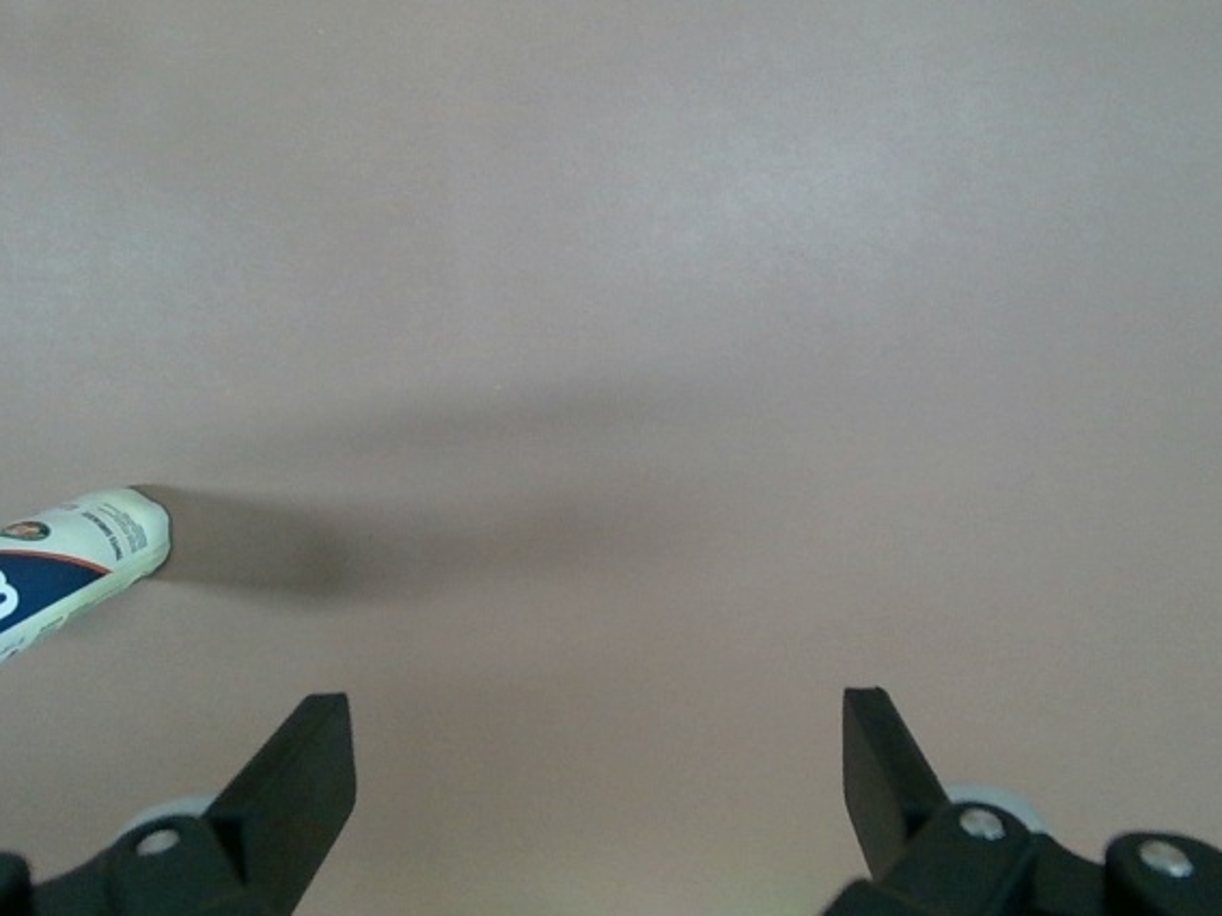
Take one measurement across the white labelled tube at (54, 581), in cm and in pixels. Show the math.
True span ≈ 6.8 cm
Edges: (19, 522), (75, 616)
Span in the image = √((75 - 19)² + (616 - 522)²) = 109 px
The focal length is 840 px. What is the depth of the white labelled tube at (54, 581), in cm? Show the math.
Distance from the camera = focal length · true span / span in the image = 840 · 6.8 / 109 = 52.4 cm
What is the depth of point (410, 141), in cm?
58.6
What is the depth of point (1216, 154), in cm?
58.0
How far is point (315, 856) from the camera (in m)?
0.133
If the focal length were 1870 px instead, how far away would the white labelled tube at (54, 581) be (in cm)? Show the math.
Distance from the camera = focal length · true span / span in the image = 1870 · 6.8 / 109 = 116.7 cm
